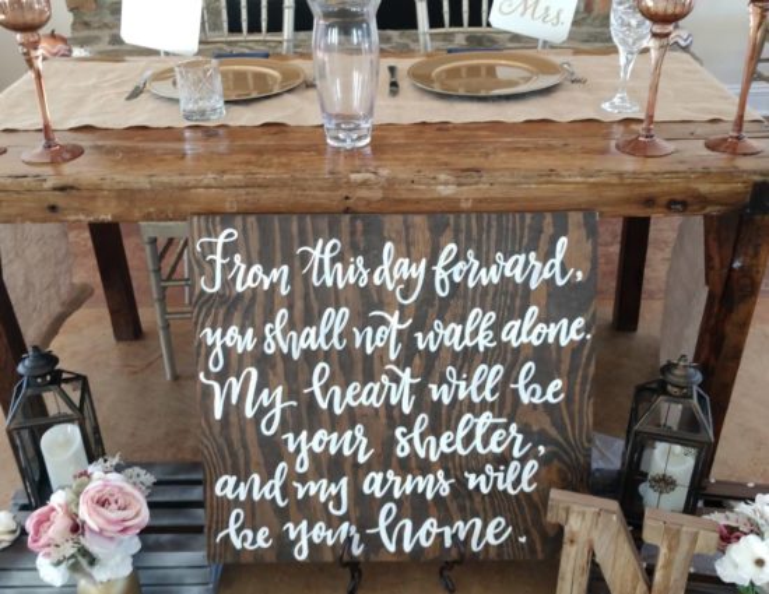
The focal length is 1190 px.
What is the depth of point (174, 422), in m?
2.687
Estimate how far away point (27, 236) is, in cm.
256.0
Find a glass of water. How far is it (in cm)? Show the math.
Position in the image: (200, 90)
Edge pixels: (193, 59), (206, 120)
Span in pixels = √((206 − 193)² + (120 − 59)²) = 62 px
Real span ≈ 11.0 cm
Distance = focal length × real span / span in pixels = 1190 × 11.0 / 62 = 211.1 cm
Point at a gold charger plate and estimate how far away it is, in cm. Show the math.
Position in the image: (239, 78)
Edge pixels: (147, 84), (304, 74)
Span in pixels = √((304 − 147)² + (84 − 74)²) = 157 px
Real span ≈ 30.0 cm
Distance = focal length × real span / span in pixels = 1190 × 30.0 / 157 = 227.4 cm
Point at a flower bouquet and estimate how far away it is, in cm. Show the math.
Position in the image: (91, 524)
Edge pixels: (41, 577), (144, 471)
Span in pixels = √((144 − 41)² + (577 − 471)²) = 148 px
Real span ≈ 24.0 cm
Distance = focal length × real span / span in pixels = 1190 × 24.0 / 148 = 193.0 cm
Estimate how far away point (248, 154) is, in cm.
195.1
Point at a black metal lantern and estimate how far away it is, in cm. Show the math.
Position in the image: (667, 442)
Edge pixels: (639, 520), (684, 357)
Span in pixels = √((684 − 639)² + (520 − 357)²) = 169 px
Real span ≈ 29.4 cm
Distance = focal length × real span / span in pixels = 1190 × 29.4 / 169 = 207.0 cm
